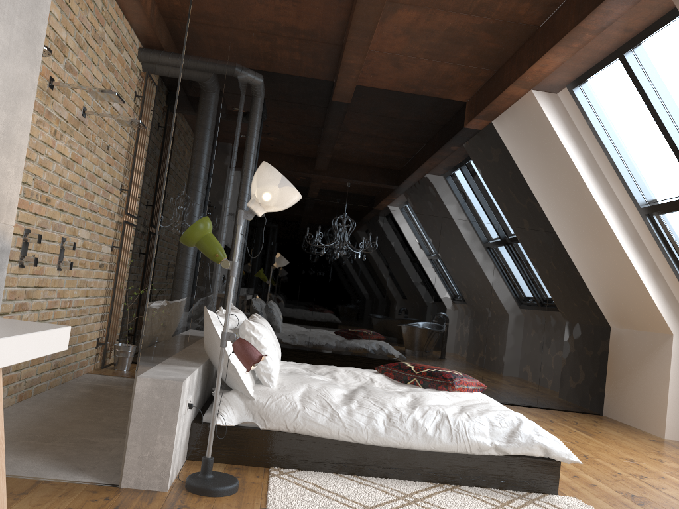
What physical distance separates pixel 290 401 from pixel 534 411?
4.00 meters

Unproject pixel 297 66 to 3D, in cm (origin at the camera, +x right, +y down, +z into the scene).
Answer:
(-45, -202, 633)

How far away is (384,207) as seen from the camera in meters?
6.60

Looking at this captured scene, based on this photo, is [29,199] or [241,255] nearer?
[29,199]

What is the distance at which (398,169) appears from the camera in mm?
6643

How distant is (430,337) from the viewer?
6565 millimetres

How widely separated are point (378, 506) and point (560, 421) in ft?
12.2

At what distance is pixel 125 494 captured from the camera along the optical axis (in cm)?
257

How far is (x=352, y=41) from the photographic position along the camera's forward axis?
5.03m

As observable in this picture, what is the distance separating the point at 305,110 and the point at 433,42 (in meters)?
1.77

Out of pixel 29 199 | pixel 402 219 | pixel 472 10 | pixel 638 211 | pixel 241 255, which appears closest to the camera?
pixel 29 199

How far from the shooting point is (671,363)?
18.6 feet

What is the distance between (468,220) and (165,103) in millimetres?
3610

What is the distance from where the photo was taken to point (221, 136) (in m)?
4.36

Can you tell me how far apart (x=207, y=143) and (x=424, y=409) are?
213 cm

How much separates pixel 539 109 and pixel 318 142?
2.35m

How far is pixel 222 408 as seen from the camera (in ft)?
10.4

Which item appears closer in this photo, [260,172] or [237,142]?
[260,172]

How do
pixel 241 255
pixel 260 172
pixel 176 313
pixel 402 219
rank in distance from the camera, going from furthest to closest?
pixel 402 219 > pixel 241 255 > pixel 176 313 > pixel 260 172

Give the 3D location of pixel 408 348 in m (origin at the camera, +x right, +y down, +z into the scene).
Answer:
(0.76, 1.04, 6.53)

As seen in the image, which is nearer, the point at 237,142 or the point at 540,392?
the point at 237,142

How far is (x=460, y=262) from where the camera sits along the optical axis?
262 inches

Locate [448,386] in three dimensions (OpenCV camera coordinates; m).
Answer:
(0.76, 0.92, 4.10)
